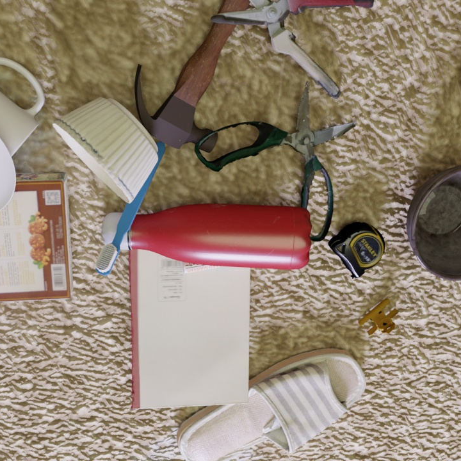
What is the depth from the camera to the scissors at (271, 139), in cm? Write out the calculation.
Edges: (195, 143), (326, 234)
True span across the view: about 18.9 cm
Span in the image = sqrt((326 - 195)^2 + (234 - 143)^2) = 160 px
Focal length: about 590 px
Distance from the camera = focal length * true span / span in the image = 590 * 18.9 / 160 = 69.7 cm
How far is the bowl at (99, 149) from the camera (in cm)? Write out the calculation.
Edges: (61, 115), (137, 194)
True span across the view: about 11.6 cm
Span in the image = sqrt((137 - 61)^2 + (194 - 115)^2) = 110 px
Distance from the camera = focal length * true span / span in the image = 590 * 11.6 / 110 = 62.2 cm
